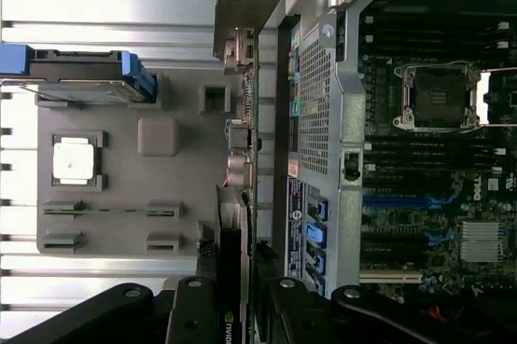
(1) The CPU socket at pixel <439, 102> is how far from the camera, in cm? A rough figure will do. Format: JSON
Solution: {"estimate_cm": 40}
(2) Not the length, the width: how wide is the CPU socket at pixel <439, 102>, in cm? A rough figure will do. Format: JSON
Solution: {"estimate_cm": 8}
